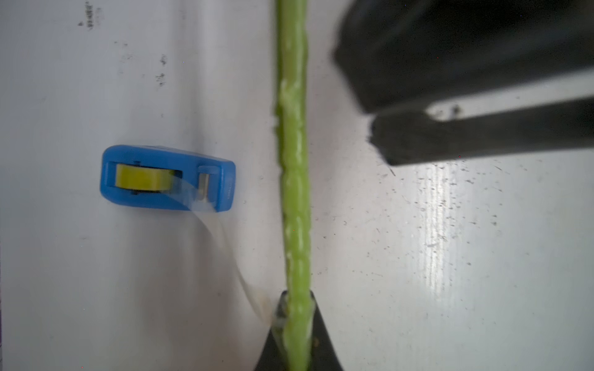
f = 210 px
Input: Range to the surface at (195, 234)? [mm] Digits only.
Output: 240
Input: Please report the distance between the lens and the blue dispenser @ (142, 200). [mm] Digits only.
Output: 197
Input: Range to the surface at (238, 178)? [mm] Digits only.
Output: 231
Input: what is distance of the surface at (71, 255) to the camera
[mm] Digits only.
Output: 266
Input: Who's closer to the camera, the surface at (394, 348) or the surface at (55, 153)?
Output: surface at (394, 348)
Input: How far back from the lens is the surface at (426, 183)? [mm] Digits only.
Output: 204
